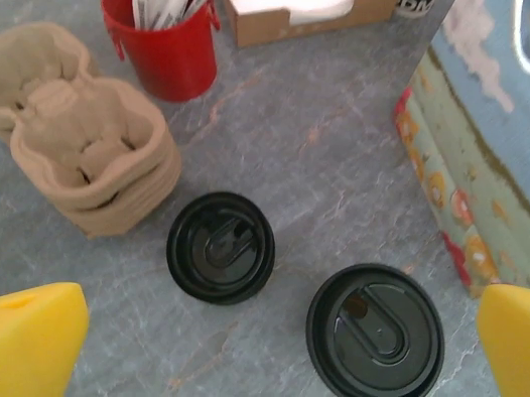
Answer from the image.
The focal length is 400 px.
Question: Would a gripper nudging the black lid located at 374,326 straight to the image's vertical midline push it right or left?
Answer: Left

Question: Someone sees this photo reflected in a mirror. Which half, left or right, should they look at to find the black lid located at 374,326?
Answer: Left

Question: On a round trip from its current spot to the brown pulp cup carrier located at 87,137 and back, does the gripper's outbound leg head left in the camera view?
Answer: Yes

